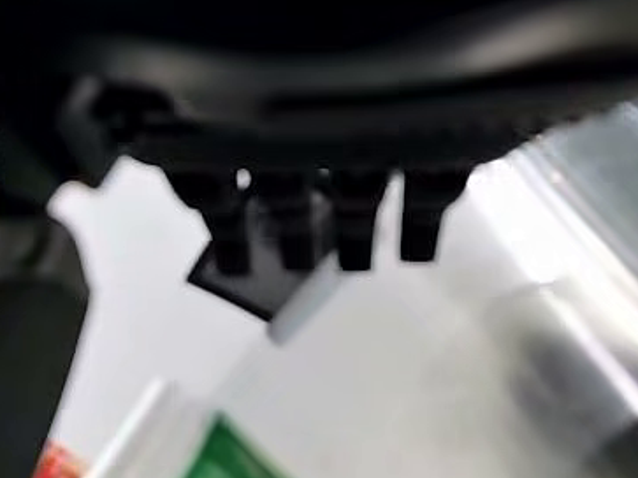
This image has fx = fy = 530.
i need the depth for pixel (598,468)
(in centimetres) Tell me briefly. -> From the viewpoint of this photo, pixel (598,468) is 12.5 centimetres away.
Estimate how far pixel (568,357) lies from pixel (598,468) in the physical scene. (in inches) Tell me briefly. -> The actual distance between pixel (598,468) and pixel (568,357) is close to 1.5 inches.
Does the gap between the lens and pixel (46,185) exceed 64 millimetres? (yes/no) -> yes
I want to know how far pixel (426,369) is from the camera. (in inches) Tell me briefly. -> Along the camera's viewing axis, pixel (426,369) is 8.4 inches out.
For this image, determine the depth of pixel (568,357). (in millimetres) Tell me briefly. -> Looking through the camera, pixel (568,357) is about 155 millimetres away.
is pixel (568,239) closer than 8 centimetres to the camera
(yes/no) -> no
